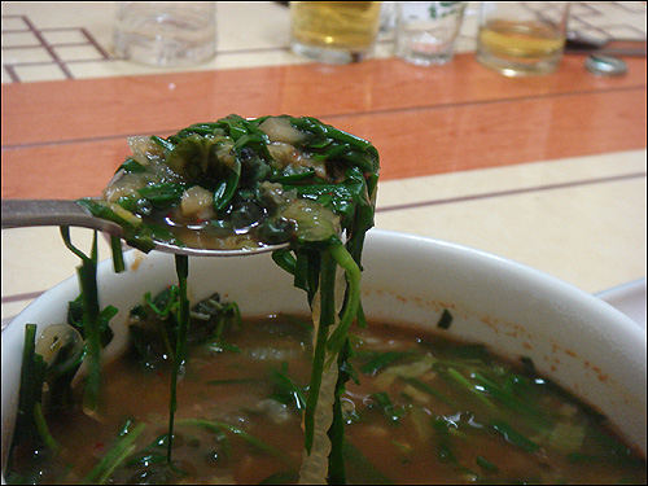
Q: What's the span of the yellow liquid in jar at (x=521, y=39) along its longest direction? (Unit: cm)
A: Approx. 6.2 cm
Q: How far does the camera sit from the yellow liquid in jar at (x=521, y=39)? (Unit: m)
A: Approx. 0.932 m
